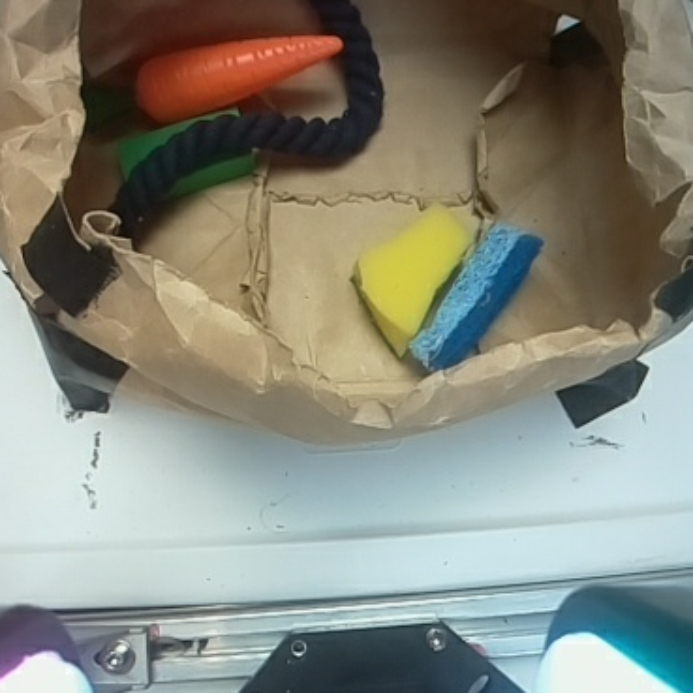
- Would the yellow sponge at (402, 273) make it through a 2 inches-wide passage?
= yes
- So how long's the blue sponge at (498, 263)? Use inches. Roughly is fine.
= 3
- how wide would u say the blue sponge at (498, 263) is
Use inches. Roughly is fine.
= 1
